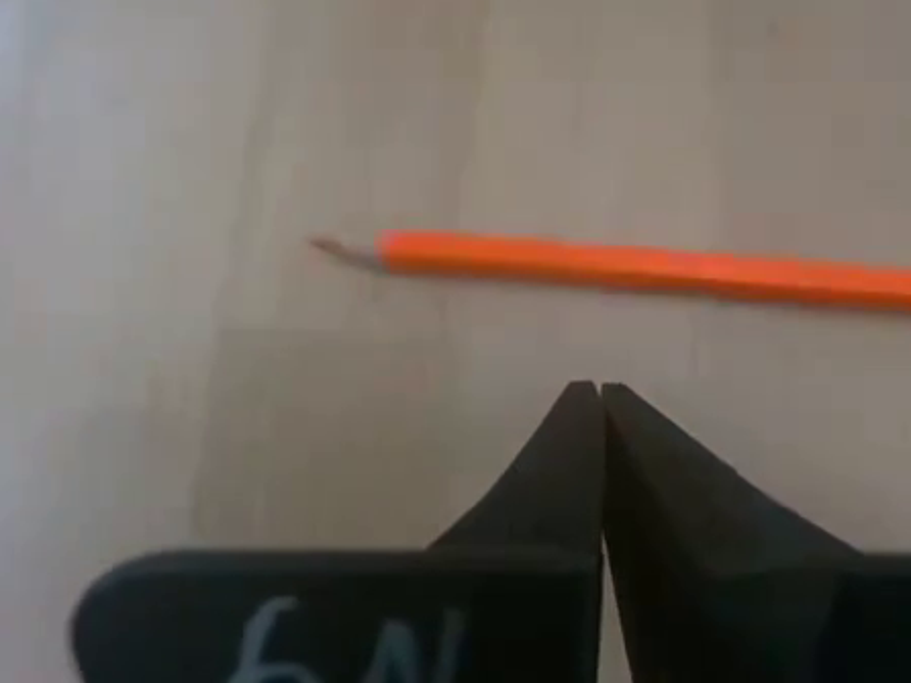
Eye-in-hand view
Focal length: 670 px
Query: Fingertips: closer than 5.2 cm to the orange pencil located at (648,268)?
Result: yes
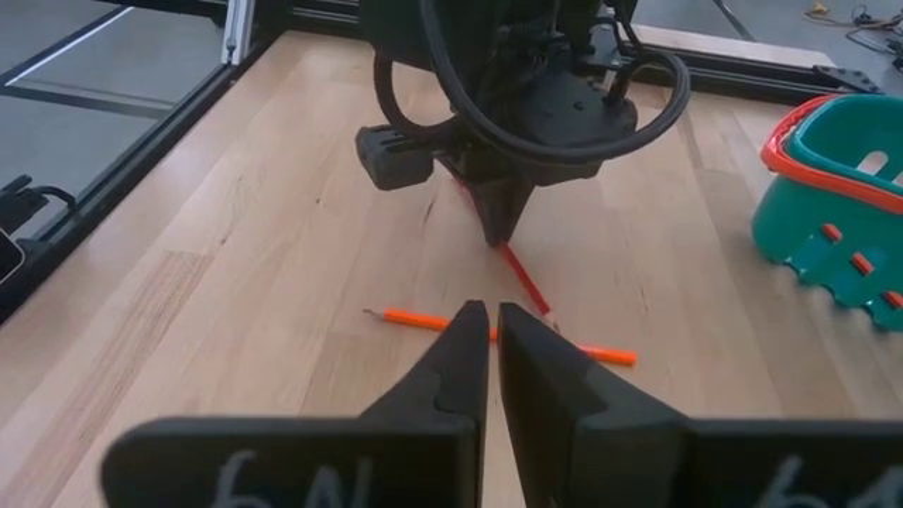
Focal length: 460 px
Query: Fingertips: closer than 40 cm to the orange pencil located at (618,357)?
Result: yes
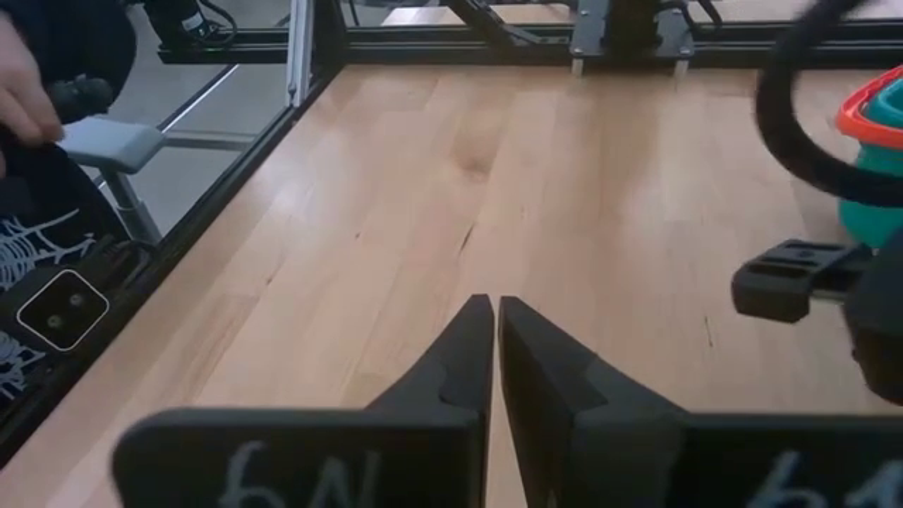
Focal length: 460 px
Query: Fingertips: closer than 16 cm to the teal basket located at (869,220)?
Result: no
